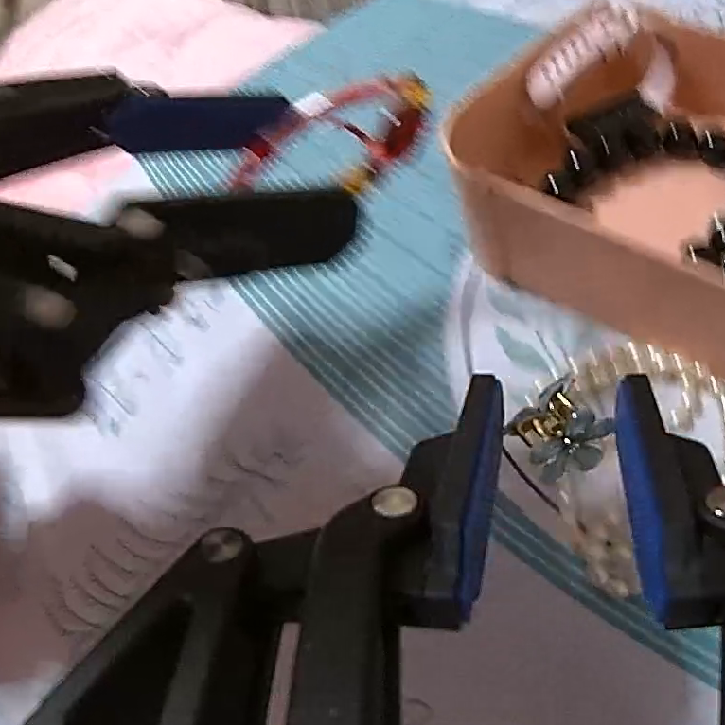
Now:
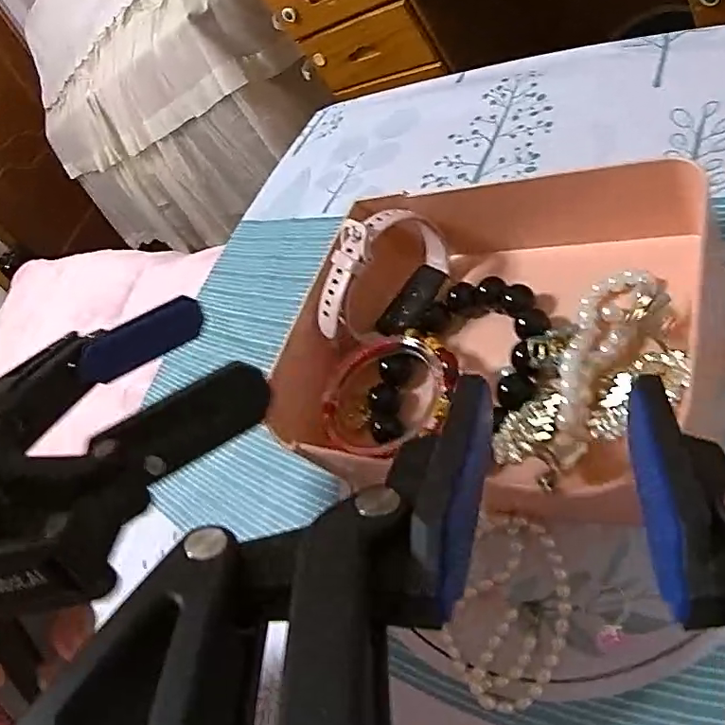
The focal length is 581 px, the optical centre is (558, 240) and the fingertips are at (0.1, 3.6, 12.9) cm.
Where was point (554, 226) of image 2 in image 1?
out of view
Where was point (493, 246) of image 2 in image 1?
[720, 109]
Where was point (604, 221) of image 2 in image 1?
out of view
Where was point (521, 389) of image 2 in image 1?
out of view
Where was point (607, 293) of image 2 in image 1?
out of view
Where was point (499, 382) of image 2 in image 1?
[713, 224]
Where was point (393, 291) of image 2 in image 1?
[598, 99]
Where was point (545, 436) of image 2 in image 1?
out of view
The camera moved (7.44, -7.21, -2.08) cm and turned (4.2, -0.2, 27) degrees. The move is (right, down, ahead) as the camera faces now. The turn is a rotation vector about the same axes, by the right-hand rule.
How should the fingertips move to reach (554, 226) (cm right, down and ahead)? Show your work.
Same point in image 1: out of view, so can't triangulate
Depth: about 26.2 cm
Right of the camera = (x - centre x) * depth / focal length = (554 - 558) * 26.2 / 581 = -0.2 cm
Down from the camera = (y - centre y) * depth / focal length = (226 - 240) * 26.2 / 581 = -0.6 cm
From the fingertips = (right, down, depth) - fingertips = (-0.2, -0.6, 26.2) - (0.1, 3.6, 12.9) = (-0.3, -4.2, 13.3) cm
If I closed now, would that point be between the fingertips? no
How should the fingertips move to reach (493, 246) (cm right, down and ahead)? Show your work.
Same point in image 1: (720, 109)
Lens distortion: small
Without the rotation = (720, 109) rotated by (-4.2, 0.2, -27) degrees = (653, 93)
Shift in x = 653 - 493 = 160 px
Pixels from centre = 653 - 558 = 95 px
Depth = (focal length * move right - pixels from centre * move ahead) / shift = (581 * 7.44 - 95 * (-2.08)) / 160 = (4322.64 - (-197.6)) / 160 = 4520.24 / 160 = 28.3 cm
Right of the camera = (x - centre x) * depth / focal length = (493 - 558) * 28.3 / 581 = -3.2 cm
Down from the camera = (y - centre y) * depth / focal length = (246 - 240) * 28.3 / 581 = 0.3 cm
From the fingertips = (right, down, depth) - fingertips = (-3.2, 0.3, 28.3) - (0.1, 3.6, 12.9) = (-3.3, -3.3, 15.4) cm
If I closed now, would that point be between the fingertips? no
